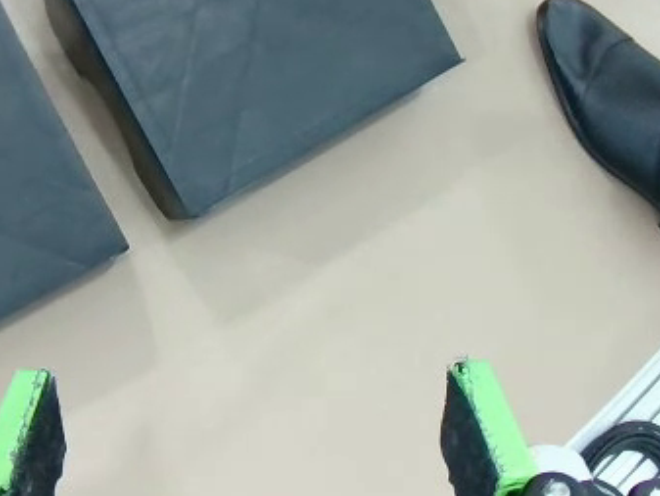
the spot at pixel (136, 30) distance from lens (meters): 0.381
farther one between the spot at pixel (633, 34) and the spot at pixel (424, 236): spot at pixel (633, 34)
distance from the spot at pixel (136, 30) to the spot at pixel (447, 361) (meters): 0.301
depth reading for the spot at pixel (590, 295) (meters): 0.527
